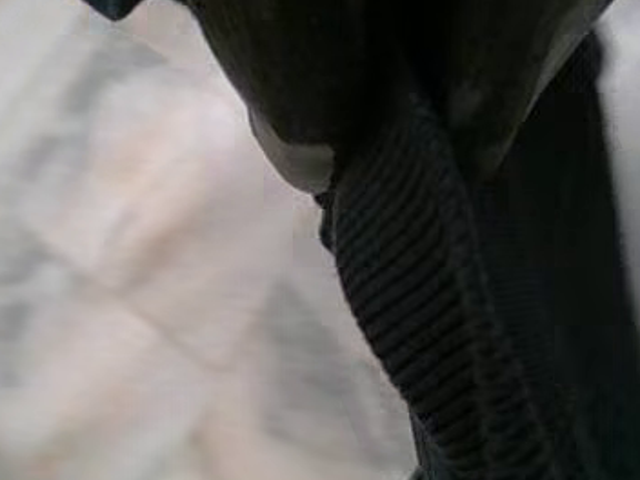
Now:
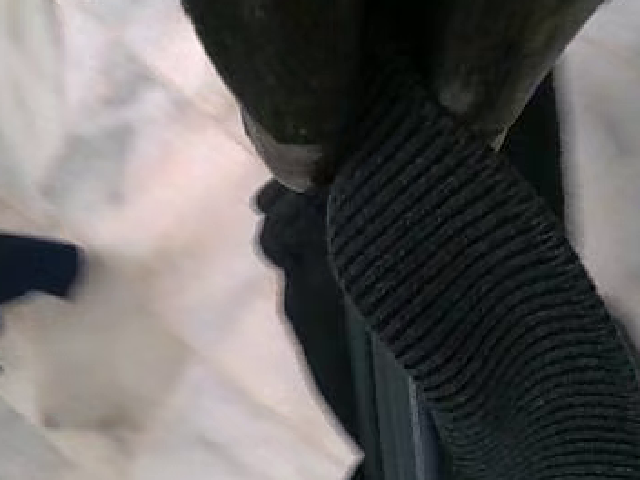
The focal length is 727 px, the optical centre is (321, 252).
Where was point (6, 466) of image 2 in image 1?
out of view
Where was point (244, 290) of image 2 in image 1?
[154, 468]
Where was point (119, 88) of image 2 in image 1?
[11, 265]
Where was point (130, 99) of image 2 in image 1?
[23, 275]
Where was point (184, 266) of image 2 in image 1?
[86, 447]
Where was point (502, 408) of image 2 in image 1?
on the gripper
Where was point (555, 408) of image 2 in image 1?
on the gripper
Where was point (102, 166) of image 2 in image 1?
out of view
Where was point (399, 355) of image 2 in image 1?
on the gripper
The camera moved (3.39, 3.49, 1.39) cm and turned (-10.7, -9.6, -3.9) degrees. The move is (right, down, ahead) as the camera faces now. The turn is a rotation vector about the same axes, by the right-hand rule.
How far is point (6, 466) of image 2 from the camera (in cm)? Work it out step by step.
Match in image 1: out of view, so can't triangulate
Depth by eye ≈ 119.1 cm
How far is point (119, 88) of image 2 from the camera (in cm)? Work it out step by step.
Match in image 1: (11, 265)
Lens distortion: small
Without the rotation = (11, 265) rotated by (10.7, 9.6, 3.9) degrees = (147, 114)
Shift in x = 147 − 119 = 28 px
Pixels from centre = 147 − 321 = -174 px
Depth = (focal length × move right − pixels from centre × move ahead) / shift = (727 × 3.39 − (-174) × 1.39) / 28 = (2464.53 − (-241.86)) / 28 = 2706.39 / 28 = 96.7 cm
